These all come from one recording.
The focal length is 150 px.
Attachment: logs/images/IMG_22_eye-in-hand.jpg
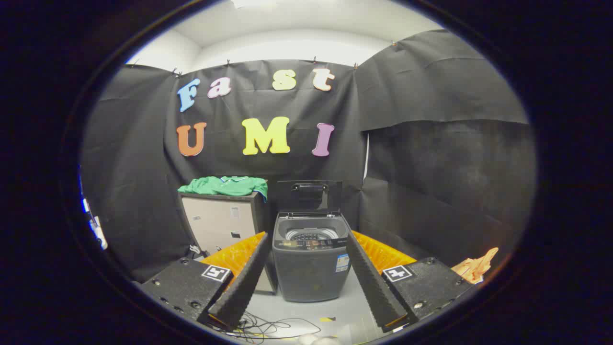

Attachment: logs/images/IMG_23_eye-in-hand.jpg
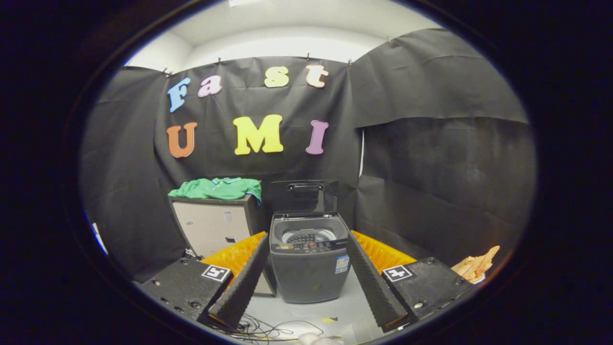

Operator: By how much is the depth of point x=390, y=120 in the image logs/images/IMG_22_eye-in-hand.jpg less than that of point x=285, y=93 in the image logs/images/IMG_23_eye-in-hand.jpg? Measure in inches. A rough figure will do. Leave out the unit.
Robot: 10
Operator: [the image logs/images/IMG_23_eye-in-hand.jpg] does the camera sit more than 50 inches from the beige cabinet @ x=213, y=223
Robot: no
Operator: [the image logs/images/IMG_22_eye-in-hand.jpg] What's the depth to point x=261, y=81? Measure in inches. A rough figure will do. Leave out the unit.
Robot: 38
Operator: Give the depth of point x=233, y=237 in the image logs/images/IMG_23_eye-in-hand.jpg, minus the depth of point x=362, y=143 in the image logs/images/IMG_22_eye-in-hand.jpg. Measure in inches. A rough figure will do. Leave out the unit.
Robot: -21
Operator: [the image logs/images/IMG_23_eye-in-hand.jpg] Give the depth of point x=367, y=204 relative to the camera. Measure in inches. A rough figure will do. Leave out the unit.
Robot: 43
